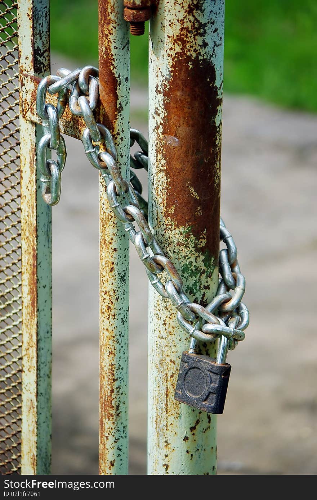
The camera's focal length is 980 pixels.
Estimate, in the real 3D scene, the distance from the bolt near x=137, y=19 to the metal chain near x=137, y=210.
The straight-line distance between the bolt near x=137, y=19 and the metal chain near x=137, y=210 is 0.195 m.

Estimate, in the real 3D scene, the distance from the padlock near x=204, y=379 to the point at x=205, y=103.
The straight-line distance between the padlock near x=204, y=379 and the point at x=205, y=103 is 0.292 m.

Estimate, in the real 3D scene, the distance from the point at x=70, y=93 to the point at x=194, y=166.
The straight-line distance between the point at x=70, y=93 and the point at x=194, y=166 is 0.153 m.

